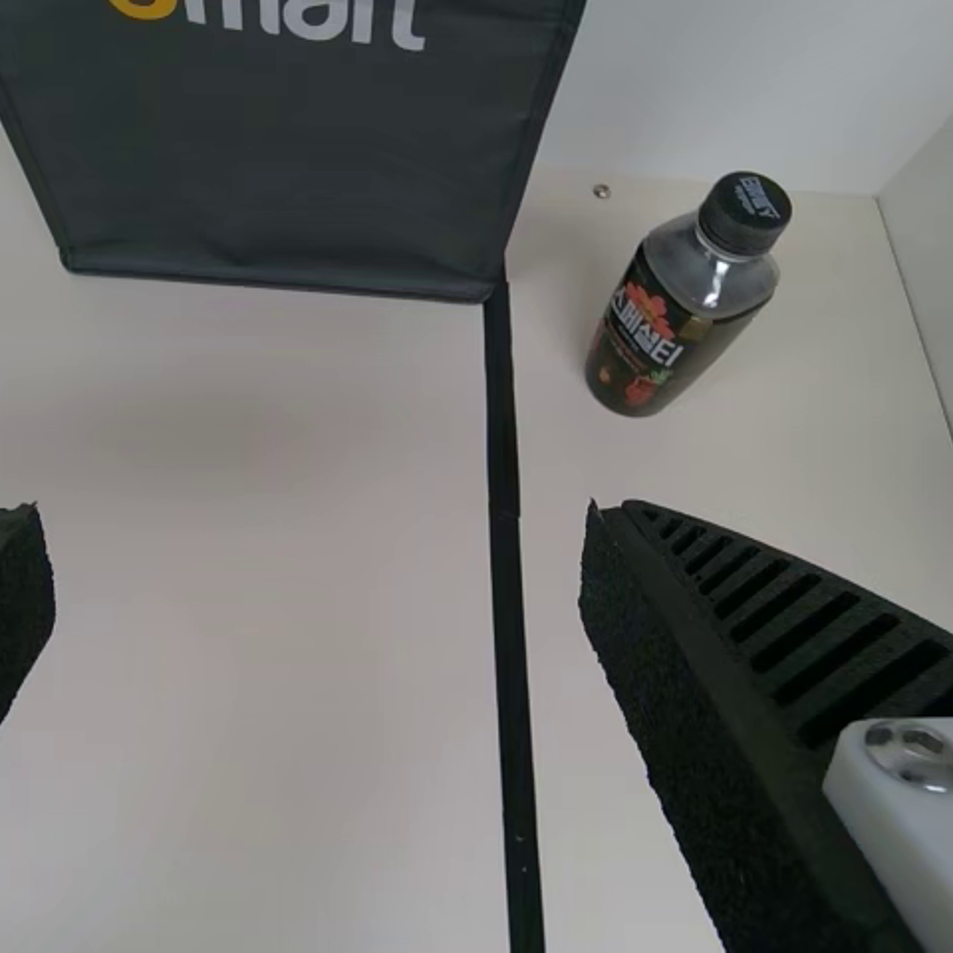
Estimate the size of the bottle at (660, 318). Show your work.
Actual size: about 16.2 cm
Edges: (594, 391), (781, 189)
Apparent size = sqrt((781 - 594)^2 + (391 - 189)^2) = 275 px
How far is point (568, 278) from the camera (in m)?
0.551
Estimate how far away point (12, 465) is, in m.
0.464
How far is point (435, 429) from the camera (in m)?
0.493
